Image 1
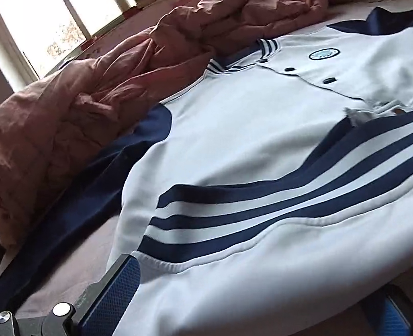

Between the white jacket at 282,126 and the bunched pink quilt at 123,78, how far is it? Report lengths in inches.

About 20.4 inches, straight-line.

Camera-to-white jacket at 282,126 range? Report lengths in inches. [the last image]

9.3 inches, roughly.

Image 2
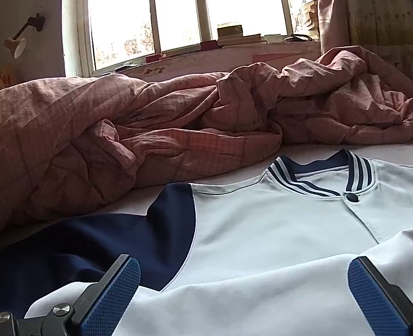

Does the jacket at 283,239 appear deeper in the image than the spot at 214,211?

No.

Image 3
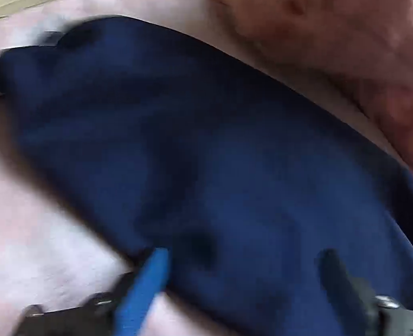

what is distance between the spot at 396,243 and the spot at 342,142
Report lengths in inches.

Roughly 3.7 inches in a straight line.

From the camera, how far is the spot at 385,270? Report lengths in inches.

It's roughly 5.0 inches from the lens.

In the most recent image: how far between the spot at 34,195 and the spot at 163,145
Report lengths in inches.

About 2.8 inches, straight-line.

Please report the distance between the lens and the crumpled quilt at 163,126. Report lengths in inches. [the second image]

20.4 inches, roughly.

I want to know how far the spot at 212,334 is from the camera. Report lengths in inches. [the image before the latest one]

That's 5.6 inches.

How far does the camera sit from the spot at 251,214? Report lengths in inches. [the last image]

4.5 inches or so.

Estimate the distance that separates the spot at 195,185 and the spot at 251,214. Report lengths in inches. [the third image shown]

It's about 1.2 inches.

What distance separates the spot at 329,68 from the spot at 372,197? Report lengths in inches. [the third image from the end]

Around 11.1 inches.

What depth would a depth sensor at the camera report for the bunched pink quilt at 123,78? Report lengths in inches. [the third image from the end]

Close to 23.9 inches.

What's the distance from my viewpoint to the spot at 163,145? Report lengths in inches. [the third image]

I'd estimate 4.8 inches.

